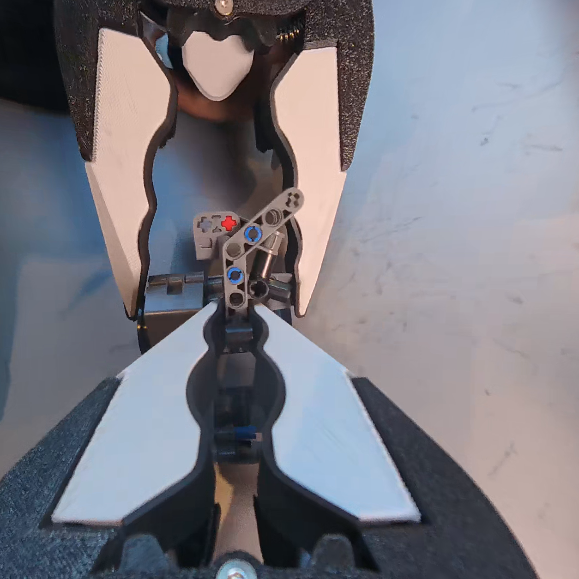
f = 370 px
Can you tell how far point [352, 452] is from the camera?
~2.9 in
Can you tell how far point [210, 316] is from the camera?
~4.7 in
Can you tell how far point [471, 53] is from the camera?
~9.4 in
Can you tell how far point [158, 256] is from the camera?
~8.1 in
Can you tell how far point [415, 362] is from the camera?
~7.0 in
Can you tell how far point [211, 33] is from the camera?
~5.8 in
